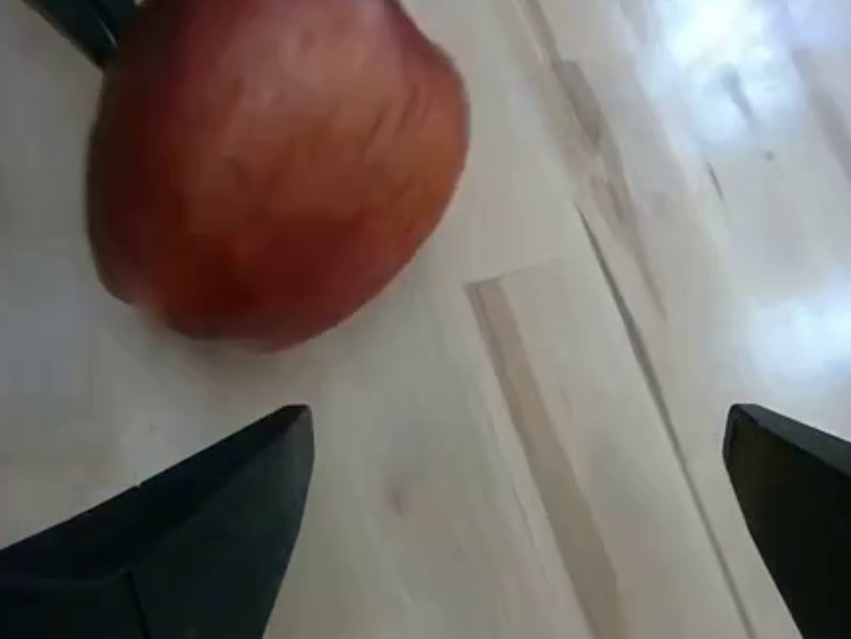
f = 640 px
Prompt: Left of the end effector or right of it, where's the apple?
Response: I'd say left.

